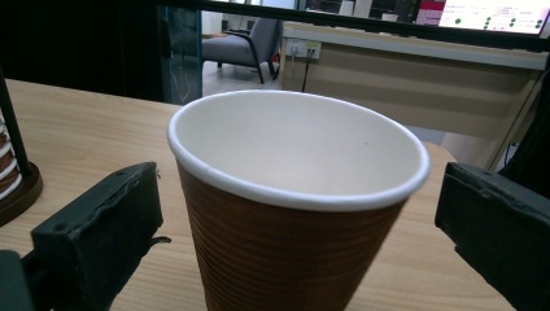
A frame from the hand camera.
Point to any cup, then give the depth in centimetres. Answer "N/A" if you can't see it.
<295, 214>, 6.6 cm
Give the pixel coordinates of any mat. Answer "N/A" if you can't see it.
N/A
